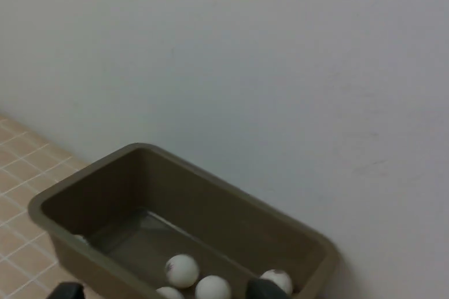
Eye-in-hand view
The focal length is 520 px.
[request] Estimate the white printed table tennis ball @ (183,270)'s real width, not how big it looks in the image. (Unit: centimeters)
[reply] 3.8
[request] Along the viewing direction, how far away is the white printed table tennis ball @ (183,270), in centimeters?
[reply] 61.2
